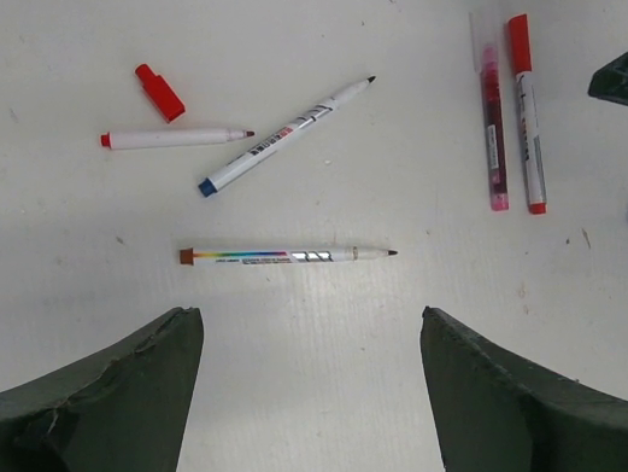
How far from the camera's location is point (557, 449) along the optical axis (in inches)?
2.53

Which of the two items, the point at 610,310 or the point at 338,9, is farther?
the point at 610,310

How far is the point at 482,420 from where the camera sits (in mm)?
92

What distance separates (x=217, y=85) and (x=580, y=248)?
0.913 feet

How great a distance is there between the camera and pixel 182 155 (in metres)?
0.286

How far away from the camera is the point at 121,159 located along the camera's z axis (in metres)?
0.278

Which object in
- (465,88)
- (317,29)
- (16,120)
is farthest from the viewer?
(465,88)

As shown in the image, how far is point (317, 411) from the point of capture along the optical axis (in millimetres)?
292

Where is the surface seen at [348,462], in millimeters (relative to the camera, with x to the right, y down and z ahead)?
(22, 145, 293)

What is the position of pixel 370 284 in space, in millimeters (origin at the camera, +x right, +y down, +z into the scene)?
(37, 32, 307)

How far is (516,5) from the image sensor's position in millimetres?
349

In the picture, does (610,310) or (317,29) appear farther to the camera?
(610,310)

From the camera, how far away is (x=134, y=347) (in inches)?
4.08

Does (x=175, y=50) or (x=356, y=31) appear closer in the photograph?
(x=175, y=50)

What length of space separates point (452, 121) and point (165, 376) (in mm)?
277

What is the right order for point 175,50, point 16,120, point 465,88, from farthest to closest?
point 465,88, point 175,50, point 16,120

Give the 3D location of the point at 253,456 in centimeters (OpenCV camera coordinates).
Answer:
(-3.7, 13.5, 28.1)

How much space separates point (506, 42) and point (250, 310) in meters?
0.261

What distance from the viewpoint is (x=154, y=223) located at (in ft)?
0.916

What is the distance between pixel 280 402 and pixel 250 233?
10.6cm

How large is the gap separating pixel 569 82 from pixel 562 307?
0.541 feet

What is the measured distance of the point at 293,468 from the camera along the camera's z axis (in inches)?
11.23

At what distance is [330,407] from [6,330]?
194 mm
